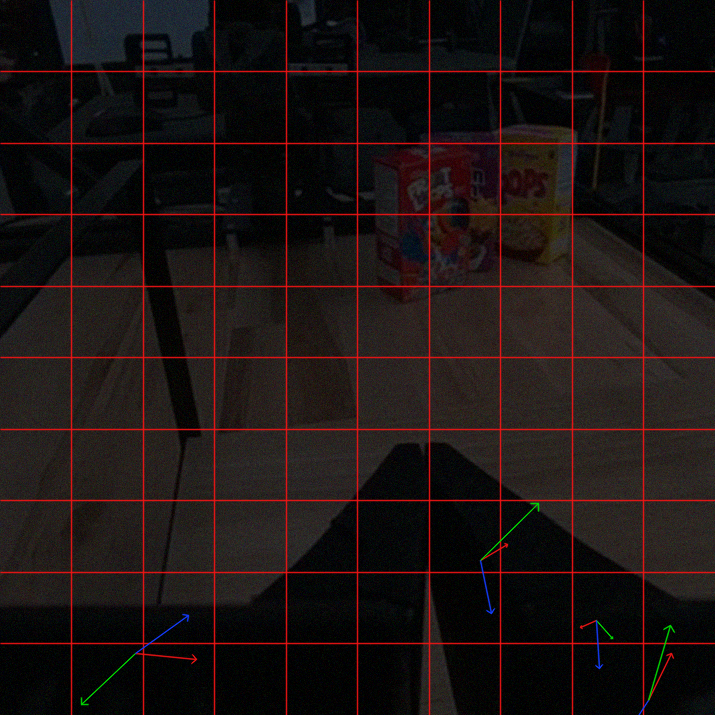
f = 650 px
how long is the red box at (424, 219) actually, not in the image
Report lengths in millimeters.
Somewhere around 129mm.
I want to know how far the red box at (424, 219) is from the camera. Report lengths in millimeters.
Roughly 554mm.
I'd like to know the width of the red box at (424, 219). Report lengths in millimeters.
86mm, roughly.
